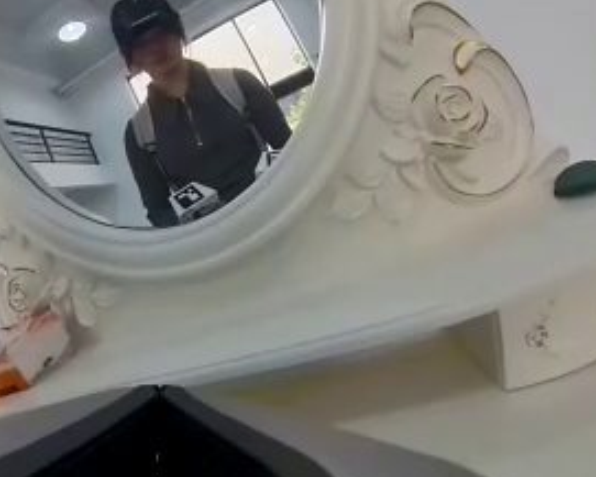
Depth comparison of the point at (199, 322) and the point at (328, 405): the farther is the point at (199, 322).
The range from the camera to the point at (405, 234) is 319 millimetres.
In this image, the depth of the point at (126, 64) is roughly 312 millimetres.
Along the camera's viewing axis, the point at (291, 40) is 310 millimetres out.
In camera coordinates, the point at (436, 71) has a depth of 290 millimetres.
Straight-line distance, the point at (199, 322) to the point at (284, 236): 125 millimetres.
The camera depth at the point at (284, 236) is 316 millimetres.
